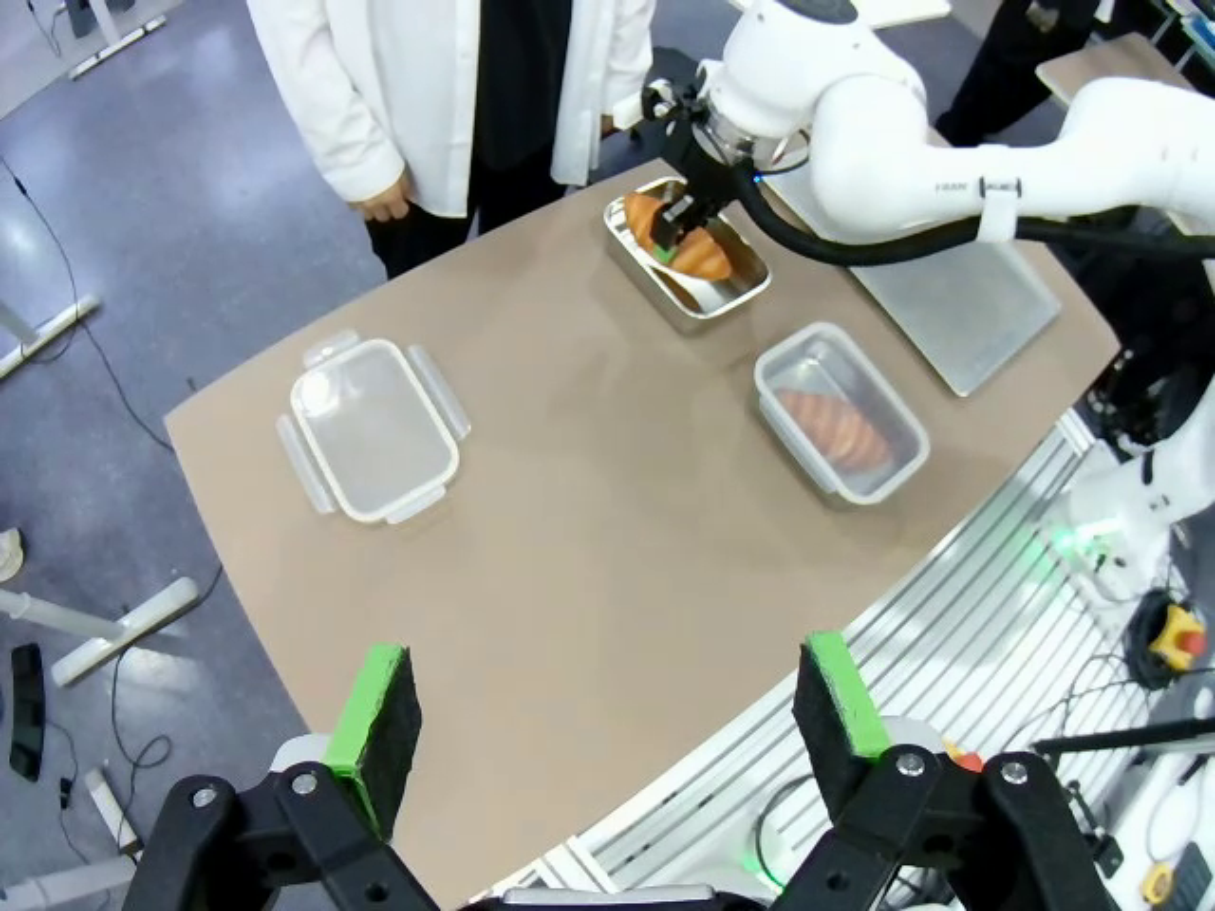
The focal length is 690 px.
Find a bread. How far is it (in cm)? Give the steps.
Pixel: (838, 427)
Opposite edges: (804, 393), (873, 468)
Apparent span = √((873 - 804)² + (468 - 393)²) = 102 px
Actual span ≈ 11.3 cm
Depth = focal length × actual span / apparent span = 690 × 11.3 / 102 = 76.4 cm
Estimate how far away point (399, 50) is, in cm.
58.7
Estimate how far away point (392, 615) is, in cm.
62.0
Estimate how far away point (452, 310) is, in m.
0.739
